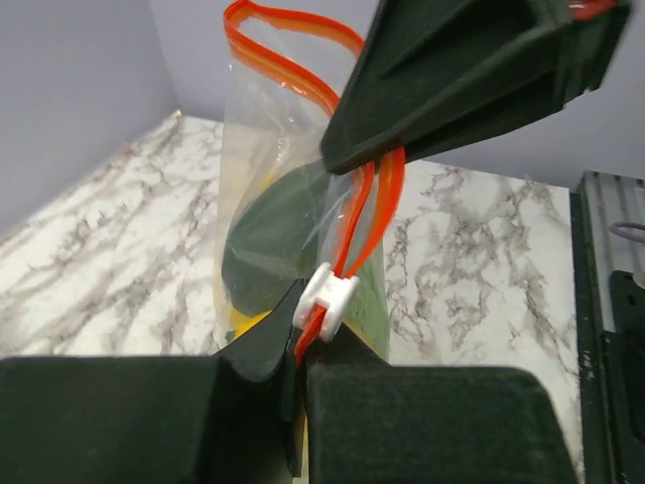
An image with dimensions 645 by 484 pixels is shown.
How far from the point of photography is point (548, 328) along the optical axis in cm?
41.0

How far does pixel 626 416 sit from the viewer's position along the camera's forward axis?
0.343 metres

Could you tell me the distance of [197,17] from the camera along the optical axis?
0.656 metres

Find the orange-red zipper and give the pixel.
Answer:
(382, 202)

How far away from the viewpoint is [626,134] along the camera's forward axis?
0.552 m

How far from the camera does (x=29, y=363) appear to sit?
0.116 ft

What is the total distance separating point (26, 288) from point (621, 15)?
1.875 feet

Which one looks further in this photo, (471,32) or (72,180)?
(72,180)

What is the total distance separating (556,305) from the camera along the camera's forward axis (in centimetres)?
43.0

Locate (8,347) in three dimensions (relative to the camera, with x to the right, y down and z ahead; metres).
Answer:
(-0.329, 0.104, 0.406)

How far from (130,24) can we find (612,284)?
0.792 m

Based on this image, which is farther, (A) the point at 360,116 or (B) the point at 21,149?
(B) the point at 21,149

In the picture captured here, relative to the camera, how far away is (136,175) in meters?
0.625

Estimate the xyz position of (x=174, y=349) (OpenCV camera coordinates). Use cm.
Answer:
(-15.3, 10.4, 40.0)

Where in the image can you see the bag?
(252, 131)

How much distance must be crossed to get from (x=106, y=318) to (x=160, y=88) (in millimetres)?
494

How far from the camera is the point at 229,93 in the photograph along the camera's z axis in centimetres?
73.7

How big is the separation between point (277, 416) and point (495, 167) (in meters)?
0.666

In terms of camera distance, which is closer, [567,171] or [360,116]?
[360,116]
